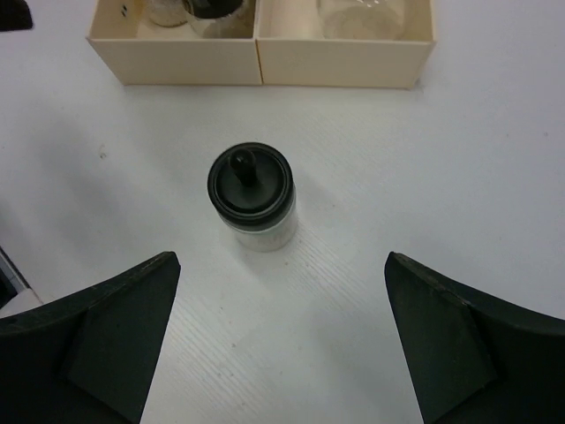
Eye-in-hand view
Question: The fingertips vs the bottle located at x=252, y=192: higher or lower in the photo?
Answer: lower

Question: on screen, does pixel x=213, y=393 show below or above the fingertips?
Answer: below

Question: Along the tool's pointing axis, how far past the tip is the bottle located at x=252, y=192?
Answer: about 3.3 in

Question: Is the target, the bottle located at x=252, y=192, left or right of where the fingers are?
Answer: left

